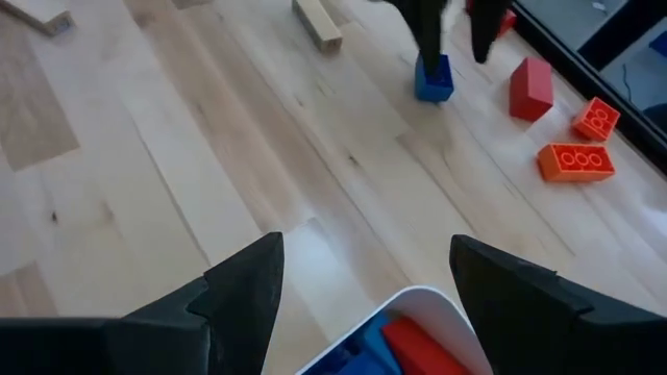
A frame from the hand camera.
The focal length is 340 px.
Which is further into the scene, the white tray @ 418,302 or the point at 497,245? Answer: the point at 497,245
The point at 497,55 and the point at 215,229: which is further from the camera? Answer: the point at 497,55
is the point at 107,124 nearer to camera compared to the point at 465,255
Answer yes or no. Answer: no
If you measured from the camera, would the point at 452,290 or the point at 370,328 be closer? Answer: the point at 370,328
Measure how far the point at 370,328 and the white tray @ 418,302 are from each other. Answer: about 3.6cm
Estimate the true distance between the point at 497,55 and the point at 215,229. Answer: about 37.4cm
